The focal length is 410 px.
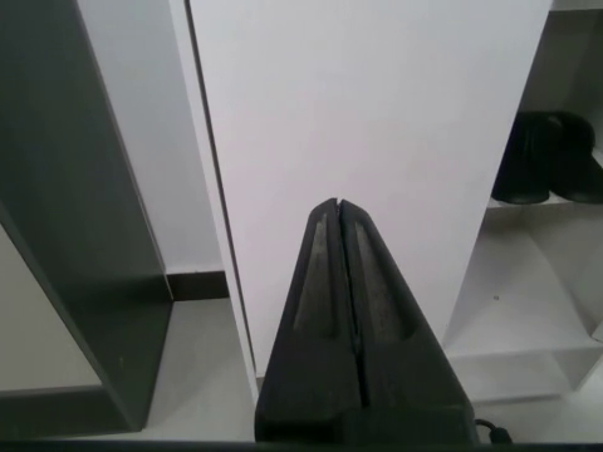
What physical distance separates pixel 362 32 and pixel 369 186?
122 millimetres

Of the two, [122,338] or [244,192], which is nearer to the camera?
[244,192]

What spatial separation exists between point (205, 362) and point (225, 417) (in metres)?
0.10

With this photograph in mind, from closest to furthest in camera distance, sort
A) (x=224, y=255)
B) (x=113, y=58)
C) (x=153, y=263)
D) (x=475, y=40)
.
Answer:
(x=475, y=40)
(x=224, y=255)
(x=113, y=58)
(x=153, y=263)

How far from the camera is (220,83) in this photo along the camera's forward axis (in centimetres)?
28.1

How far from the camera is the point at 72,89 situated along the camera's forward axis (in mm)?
451

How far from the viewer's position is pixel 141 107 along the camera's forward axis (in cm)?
54.8

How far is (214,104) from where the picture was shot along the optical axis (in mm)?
290

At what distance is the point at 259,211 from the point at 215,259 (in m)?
0.39

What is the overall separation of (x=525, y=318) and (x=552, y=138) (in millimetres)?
242

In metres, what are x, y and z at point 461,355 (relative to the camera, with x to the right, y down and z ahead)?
(0.206, 0.168, 0.527)

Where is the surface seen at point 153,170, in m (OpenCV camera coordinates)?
(-0.217, -0.082, 0.606)

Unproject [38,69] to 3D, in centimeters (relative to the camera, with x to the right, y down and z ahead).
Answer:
(-24.9, -14.8, 39.1)

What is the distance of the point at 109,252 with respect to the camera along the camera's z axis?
1.708 feet

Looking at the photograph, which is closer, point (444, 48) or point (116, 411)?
point (444, 48)

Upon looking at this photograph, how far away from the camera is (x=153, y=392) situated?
0.63m

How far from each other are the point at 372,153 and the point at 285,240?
0.11 metres

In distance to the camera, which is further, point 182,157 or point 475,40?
point 182,157

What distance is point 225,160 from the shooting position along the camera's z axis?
0.32 metres

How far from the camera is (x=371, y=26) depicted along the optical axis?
0.878 feet

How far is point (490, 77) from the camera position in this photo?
0.29 meters

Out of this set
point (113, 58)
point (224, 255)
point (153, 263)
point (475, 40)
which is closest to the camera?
point (475, 40)

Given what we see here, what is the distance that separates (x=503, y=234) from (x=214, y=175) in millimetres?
554
